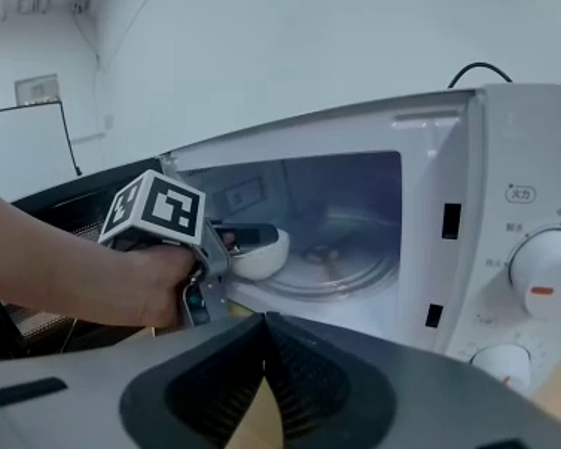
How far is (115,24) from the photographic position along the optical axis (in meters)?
1.150

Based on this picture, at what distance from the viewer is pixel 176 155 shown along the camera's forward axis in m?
0.263

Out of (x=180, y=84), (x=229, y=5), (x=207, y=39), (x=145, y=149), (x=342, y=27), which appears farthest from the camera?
(x=145, y=149)

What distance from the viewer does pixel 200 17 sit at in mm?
736

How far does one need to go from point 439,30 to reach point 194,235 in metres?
0.713

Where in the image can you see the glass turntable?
[337,263]

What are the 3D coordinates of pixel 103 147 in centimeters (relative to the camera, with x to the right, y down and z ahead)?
(-194.8, -80.6, 196.6)

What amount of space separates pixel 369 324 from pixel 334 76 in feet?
2.207

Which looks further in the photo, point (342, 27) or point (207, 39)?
point (207, 39)

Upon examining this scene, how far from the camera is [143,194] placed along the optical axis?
0.578 feet

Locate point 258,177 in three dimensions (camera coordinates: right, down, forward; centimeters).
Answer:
(-4.5, -9.5, 44.7)

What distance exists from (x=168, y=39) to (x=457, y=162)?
143.7 cm

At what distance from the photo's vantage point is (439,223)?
121 millimetres

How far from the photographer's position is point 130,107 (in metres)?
1.416

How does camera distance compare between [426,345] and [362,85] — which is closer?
[426,345]

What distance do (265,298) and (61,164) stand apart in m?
2.385

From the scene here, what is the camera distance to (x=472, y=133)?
0.085m

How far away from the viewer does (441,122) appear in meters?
0.097
